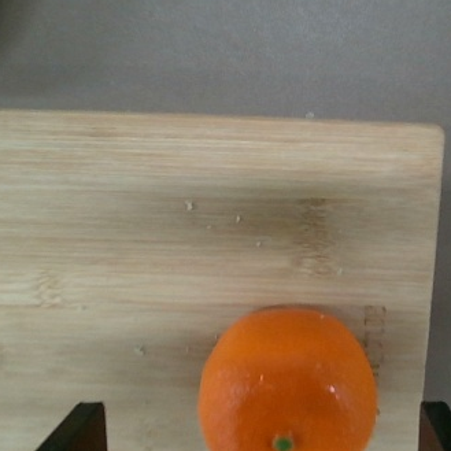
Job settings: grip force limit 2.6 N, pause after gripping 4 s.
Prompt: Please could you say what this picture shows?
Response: It shows an orange citrus fruit on a light wooden board, seen from above on a grey surface.

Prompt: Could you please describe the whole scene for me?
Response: A round orange fruit with a small green stem spot rests on a light wooden board, which has a few small crumbs scattered on it. The board lies on a plain grey surface. Dark tips, probably the gripper's fingers, show at the lower left and right edges.

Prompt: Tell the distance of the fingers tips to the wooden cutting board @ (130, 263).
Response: Roughly 0.111 meters.

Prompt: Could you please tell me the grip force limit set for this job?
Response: The grip force limit is 2.6 N.

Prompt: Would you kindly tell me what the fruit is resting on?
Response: The wooden board

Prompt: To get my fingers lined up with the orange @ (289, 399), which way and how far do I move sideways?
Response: Estimate: 0.007 meters to the right.

